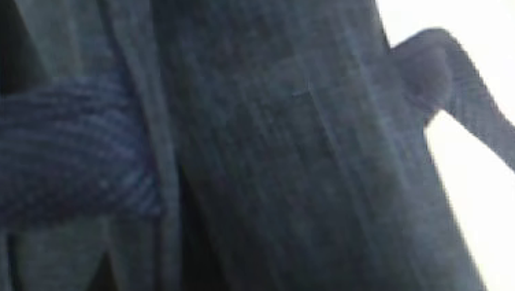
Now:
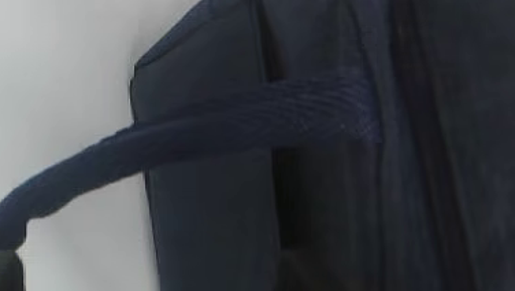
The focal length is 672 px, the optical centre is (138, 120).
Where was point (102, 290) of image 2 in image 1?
out of view
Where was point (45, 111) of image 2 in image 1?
out of view
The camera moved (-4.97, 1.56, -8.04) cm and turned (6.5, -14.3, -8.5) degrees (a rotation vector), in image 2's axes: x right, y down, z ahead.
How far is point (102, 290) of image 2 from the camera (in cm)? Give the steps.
Match in image 1: out of view, so can't triangulate
Estimated depth ≈ 33.0 cm
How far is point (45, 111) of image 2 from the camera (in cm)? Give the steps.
Match in image 1: out of view, so can't triangulate
Estimated depth ≈ 33.5 cm
